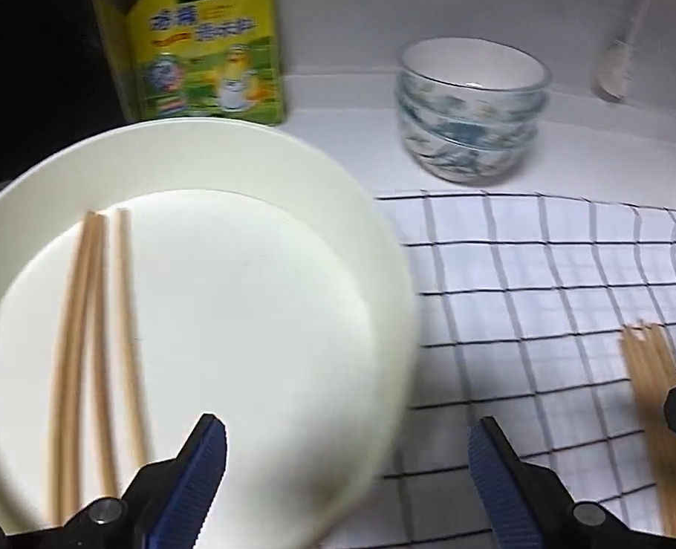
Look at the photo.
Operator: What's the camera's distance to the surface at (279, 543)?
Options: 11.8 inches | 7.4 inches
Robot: 7.4 inches
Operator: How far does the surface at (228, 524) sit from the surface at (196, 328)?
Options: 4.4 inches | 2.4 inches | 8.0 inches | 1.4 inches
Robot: 4.4 inches
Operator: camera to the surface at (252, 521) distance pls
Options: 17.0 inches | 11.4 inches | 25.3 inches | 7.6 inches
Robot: 7.6 inches
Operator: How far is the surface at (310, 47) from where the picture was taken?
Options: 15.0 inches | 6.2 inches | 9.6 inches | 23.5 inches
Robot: 15.0 inches
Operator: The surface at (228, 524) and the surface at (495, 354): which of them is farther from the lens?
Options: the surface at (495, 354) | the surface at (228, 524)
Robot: the surface at (495, 354)
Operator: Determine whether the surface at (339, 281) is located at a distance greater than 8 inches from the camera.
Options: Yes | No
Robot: Yes
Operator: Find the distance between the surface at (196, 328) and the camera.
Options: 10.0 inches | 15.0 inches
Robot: 10.0 inches
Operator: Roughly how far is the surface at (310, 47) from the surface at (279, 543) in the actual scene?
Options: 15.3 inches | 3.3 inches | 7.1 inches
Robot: 15.3 inches
